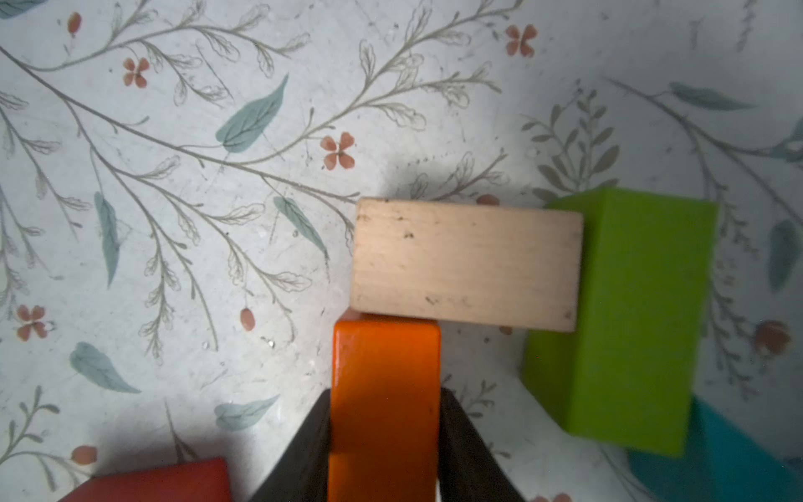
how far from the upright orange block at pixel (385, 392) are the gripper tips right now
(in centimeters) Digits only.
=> 2.4
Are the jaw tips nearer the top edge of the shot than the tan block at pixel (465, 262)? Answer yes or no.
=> no
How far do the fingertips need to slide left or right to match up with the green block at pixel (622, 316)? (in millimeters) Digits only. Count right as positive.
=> 59
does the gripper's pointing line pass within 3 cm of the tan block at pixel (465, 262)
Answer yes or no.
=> no
